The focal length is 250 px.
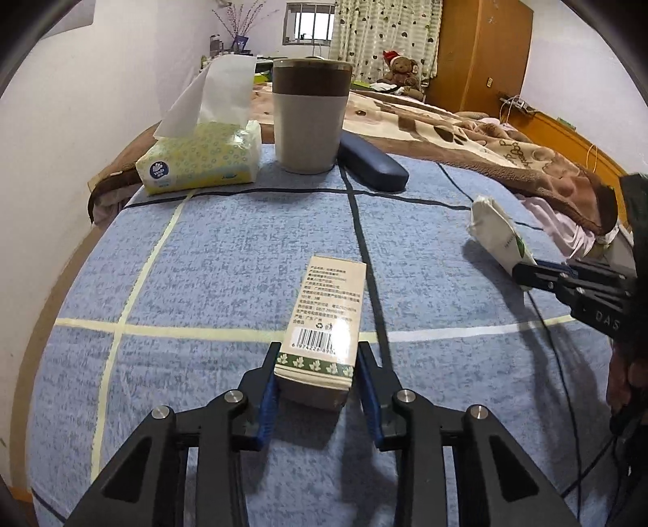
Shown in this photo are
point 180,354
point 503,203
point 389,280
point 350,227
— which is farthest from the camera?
point 503,203

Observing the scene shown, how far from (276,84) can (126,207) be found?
215mm

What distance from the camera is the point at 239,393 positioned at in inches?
2.96

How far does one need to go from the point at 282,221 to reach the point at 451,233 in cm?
16.1

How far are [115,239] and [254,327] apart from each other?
0.583ft

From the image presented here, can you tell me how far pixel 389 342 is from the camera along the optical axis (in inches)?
5.51

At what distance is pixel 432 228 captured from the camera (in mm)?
218

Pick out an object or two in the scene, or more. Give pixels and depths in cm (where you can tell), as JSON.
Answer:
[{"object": "wrapper", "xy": [499, 234], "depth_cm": 16.1}, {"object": "small printed carton", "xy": [324, 320], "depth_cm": 10.5}, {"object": "dark blue glasses case", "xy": [373, 161]}, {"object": "tissue pack", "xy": [201, 159], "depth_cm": 20.8}, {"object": "lidded grey-and-brown mug", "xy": [308, 116], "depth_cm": 21.4}, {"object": "blue checked cloth", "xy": [227, 251], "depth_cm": 17.5}]

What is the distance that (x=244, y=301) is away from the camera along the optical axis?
0.149 meters

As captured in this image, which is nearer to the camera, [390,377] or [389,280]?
[390,377]

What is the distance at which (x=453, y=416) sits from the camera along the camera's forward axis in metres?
0.066

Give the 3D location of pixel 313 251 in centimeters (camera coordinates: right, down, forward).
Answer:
(-0.6, -2.4, 18.3)

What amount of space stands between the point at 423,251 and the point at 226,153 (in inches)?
8.15

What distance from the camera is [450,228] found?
222 millimetres

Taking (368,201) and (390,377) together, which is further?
(368,201)

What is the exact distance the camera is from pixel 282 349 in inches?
3.76

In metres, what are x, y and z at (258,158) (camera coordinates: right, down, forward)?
(-0.072, -0.144, 0.254)

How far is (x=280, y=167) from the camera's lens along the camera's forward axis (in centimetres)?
26.9
